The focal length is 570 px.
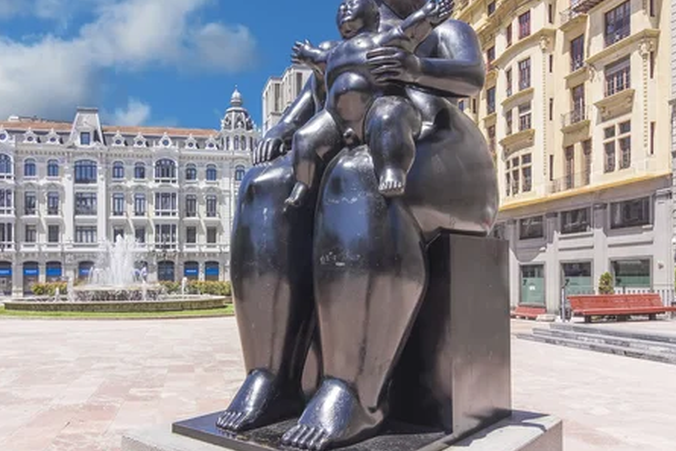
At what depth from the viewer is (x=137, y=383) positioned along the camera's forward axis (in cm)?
778

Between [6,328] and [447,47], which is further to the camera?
[6,328]

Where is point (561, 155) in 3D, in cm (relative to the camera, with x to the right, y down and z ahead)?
(1039, -327, 2782)

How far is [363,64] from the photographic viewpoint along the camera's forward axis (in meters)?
2.24

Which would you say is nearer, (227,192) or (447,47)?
(447,47)

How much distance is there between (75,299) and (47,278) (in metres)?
30.4

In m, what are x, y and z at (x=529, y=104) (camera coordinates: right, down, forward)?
(9.41, -6.01, 29.31)

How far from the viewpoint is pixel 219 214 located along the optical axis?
5879 centimetres

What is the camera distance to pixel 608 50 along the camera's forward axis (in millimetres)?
24592

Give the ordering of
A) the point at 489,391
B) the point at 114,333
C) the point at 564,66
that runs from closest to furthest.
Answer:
the point at 489,391
the point at 114,333
the point at 564,66

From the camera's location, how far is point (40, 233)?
53.4 metres

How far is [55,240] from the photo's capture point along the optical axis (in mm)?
53956

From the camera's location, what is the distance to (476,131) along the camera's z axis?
261cm

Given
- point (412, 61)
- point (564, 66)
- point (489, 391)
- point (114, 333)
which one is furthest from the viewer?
point (564, 66)

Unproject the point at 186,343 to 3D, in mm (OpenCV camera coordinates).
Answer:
(-3458, 2695, 12798)

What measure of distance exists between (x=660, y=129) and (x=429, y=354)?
24.0 metres

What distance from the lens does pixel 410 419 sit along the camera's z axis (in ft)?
7.85

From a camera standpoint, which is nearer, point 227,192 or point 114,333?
point 114,333

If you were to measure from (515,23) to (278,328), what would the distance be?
31.1 meters

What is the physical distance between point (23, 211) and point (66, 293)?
85.3 feet

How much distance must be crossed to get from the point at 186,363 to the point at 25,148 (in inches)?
2074

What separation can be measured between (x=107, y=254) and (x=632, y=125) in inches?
1765

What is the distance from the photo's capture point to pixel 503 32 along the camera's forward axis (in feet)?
102
